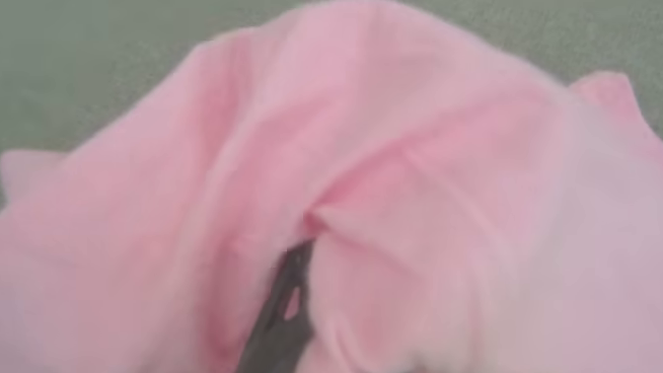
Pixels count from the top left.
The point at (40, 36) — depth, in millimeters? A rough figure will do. 273 mm
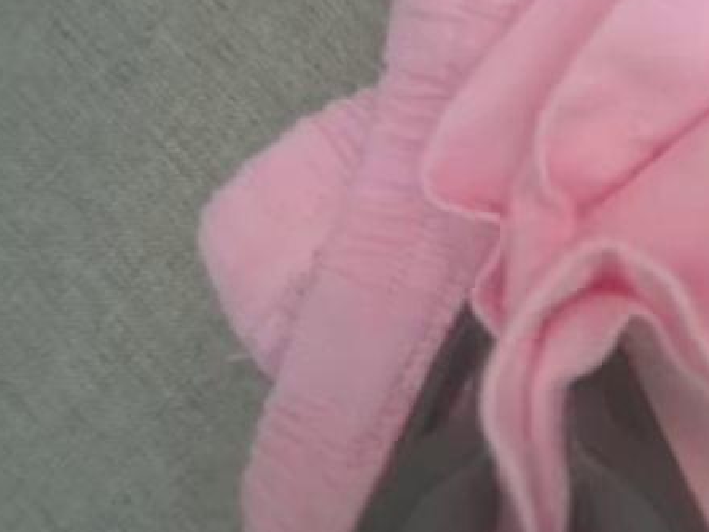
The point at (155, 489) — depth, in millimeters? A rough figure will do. 132 mm
